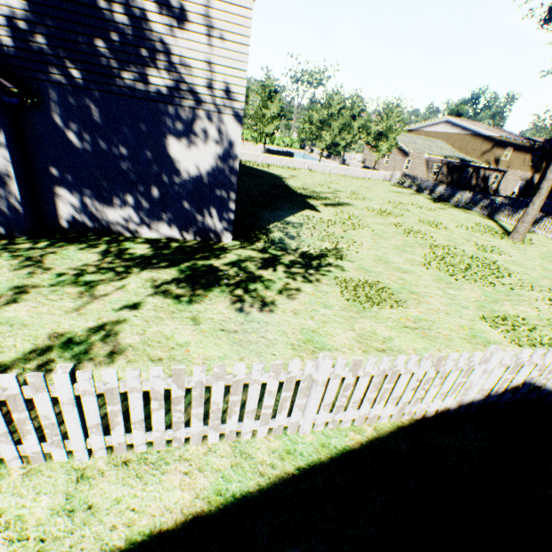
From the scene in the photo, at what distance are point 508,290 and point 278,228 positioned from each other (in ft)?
26.3

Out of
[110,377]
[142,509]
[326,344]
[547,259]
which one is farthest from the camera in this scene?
[547,259]

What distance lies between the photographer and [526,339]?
664 cm

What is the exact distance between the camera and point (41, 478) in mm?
2855

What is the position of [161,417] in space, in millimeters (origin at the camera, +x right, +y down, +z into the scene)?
(-1187, 1461, 2963)

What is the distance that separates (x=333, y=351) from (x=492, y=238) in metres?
15.3

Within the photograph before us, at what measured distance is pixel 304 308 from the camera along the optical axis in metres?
6.34

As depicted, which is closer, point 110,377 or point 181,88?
point 110,377

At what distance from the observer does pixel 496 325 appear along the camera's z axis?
6.97m

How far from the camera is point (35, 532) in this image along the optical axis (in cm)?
251

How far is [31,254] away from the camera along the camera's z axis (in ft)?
21.5

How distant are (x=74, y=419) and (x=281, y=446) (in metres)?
2.26

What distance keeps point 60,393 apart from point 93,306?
10.3 ft

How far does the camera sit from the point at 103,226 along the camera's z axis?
8.01 m

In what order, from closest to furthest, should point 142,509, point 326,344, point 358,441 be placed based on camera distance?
point 142,509
point 358,441
point 326,344

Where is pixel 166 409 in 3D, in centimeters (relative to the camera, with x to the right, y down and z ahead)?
(-143, 173, 371)

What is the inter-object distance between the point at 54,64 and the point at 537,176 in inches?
2197

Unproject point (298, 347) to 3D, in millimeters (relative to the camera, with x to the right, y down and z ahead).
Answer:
(408, 1298, 5167)

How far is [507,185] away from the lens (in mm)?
40587

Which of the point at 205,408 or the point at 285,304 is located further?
the point at 285,304

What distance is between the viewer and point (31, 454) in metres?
2.82

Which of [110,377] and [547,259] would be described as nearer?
[110,377]

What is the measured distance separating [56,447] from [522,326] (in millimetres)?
9489
